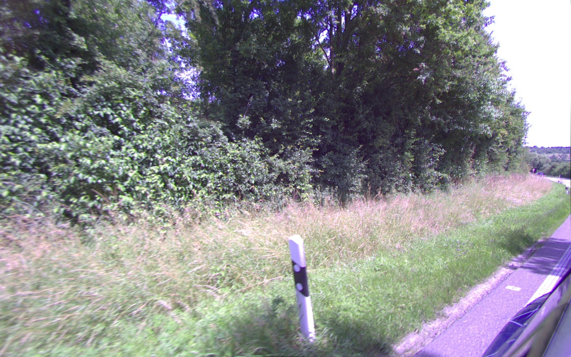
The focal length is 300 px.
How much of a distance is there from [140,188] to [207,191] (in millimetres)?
1465

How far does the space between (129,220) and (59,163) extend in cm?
141

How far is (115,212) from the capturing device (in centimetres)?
514

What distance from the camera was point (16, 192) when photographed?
4.39 m

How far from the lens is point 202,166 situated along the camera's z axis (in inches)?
249

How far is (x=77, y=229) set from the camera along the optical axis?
472 centimetres

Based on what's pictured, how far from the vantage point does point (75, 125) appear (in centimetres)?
494

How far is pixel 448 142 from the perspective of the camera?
575 inches

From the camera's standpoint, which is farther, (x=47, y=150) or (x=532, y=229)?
(x=532, y=229)

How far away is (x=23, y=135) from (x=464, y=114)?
16368 millimetres

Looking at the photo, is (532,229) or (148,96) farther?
(532,229)

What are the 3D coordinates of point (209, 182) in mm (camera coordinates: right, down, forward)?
(-1535, 158, 6309)

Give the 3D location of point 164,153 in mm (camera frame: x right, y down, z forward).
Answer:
(-2337, -421, 5879)

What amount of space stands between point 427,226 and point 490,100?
9111 millimetres

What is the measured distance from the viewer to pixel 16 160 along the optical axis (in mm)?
4411

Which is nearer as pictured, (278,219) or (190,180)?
(190,180)

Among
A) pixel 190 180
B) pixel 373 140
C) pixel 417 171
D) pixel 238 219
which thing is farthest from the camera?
pixel 417 171

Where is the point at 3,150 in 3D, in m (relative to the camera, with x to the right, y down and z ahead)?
(-4.06, -0.35, 4.30)

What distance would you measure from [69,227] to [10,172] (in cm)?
110

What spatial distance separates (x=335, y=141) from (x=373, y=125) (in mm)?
2176

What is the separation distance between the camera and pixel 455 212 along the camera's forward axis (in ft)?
32.9

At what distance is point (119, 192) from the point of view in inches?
205

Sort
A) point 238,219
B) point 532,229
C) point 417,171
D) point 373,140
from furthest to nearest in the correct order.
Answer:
point 417,171 > point 373,140 > point 532,229 > point 238,219
